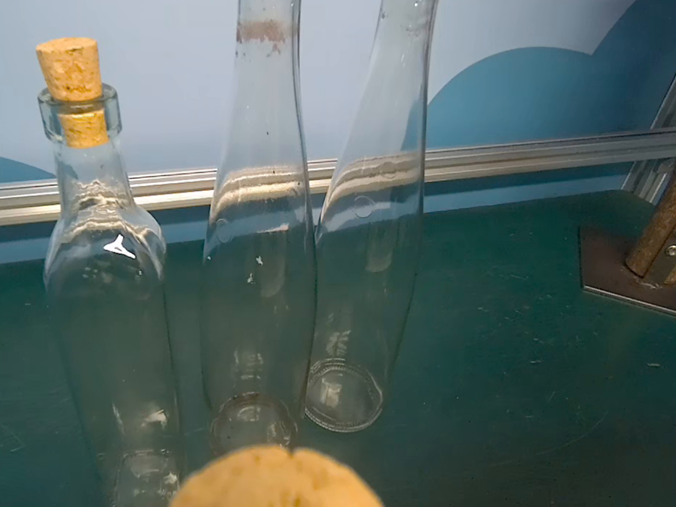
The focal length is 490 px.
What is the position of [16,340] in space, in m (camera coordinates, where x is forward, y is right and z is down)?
(0.393, -0.287, 0.072)

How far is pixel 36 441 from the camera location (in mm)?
325

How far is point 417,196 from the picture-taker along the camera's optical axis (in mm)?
290

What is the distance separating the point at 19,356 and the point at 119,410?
0.721ft

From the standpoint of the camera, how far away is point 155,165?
0.522 meters

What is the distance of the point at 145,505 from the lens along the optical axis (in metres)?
0.285

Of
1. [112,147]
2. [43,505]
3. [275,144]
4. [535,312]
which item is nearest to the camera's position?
[112,147]

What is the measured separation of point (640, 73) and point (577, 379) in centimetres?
47.1

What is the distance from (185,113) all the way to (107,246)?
34.9 cm

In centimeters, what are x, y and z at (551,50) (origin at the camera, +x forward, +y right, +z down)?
(65.7, 25.8, -23.5)

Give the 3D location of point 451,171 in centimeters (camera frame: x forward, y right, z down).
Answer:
(62.5, 13.3, -9.2)

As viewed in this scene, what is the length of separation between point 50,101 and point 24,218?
331 millimetres

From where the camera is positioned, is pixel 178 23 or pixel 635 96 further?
pixel 635 96

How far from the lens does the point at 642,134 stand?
745mm

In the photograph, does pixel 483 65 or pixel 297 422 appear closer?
pixel 297 422

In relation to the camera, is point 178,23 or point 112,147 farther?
point 178,23

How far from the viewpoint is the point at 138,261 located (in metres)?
0.201

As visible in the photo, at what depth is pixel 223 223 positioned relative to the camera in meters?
0.246

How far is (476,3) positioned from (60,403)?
0.572m

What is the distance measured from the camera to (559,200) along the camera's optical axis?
75.2 cm

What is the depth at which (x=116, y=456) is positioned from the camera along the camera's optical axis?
254 millimetres

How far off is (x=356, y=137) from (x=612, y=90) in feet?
1.965

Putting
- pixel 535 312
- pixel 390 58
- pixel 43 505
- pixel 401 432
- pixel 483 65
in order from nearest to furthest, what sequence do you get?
pixel 390 58 < pixel 43 505 < pixel 401 432 < pixel 535 312 < pixel 483 65
